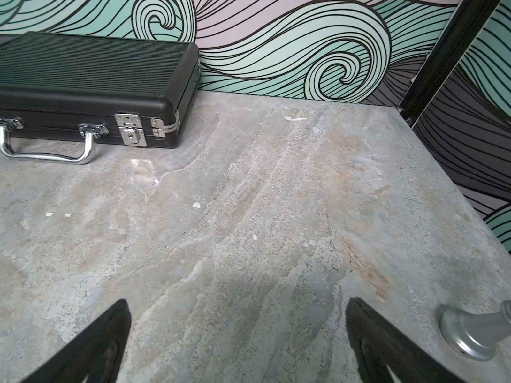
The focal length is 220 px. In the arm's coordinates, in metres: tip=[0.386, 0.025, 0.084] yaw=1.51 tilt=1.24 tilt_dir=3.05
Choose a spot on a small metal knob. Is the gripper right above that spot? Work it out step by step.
Small metal knob: at (485, 327)
Spot straight below the gripper: (224, 351)
Offset right in the image: about 0.187 m
Offset up in the image: about 0.012 m
Image right, in the arm's axes = (cos(yaw), sin(yaw)) = (cos(1.51), sin(1.51)) = (0.061, 0.998)
Image up, in the arm's axes = (-sin(yaw), cos(yaw)) = (-0.998, 0.061)
Move = offset right * image right + offset up * image up = 0.187 * (0.061, 0.998) + 0.012 * (-0.998, 0.061) = (-0.001, 0.187) m
Goal = tip + move = (0.386, 0.025) + (-0.001, 0.187) = (0.385, 0.212) m
Length of the move = sqrt((-0.001)^2 + 0.187^2) = 0.187 m
Lined up (within 0.02 m)? 0.187 >= 0.02, so no
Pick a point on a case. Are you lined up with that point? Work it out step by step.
Case: at (59, 82)
Spot straight below the gripper: (224, 351)
Offset right in the image: about -0.209 m
Offset up in the image: about 0.234 m
Image right, in the arm's axes = (cos(yaw), sin(yaw)) = (cos(1.51), sin(1.51)) = (0.061, 0.998)
Image up, in the arm's axes = (-sin(yaw), cos(yaw)) = (-0.998, 0.061)
Move = offset right * image right + offset up * image up = -0.209 * (0.061, 0.998) + 0.234 * (-0.998, 0.061) = (-0.246, -0.194) m
Goal = tip + move = (0.386, 0.025) + (-0.246, -0.194) = (0.140, -0.169) m
Length of the move = sqrt((-0.246)^2 + (-0.194)^2) = 0.313 m
Lined up (within 0.02 m)? 0.313 >= 0.02, so no
